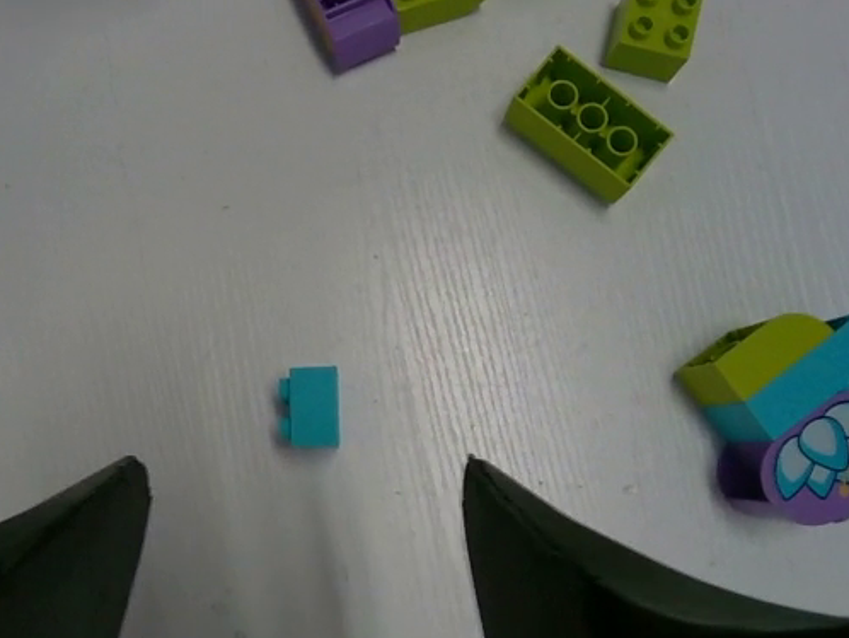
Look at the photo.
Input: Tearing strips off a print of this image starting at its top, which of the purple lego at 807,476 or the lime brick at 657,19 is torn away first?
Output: the lime brick
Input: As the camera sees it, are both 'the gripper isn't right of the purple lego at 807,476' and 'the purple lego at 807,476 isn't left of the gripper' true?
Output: yes
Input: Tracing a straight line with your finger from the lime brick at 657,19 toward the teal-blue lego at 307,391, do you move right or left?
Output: left
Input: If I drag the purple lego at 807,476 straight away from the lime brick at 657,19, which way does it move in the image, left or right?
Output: right
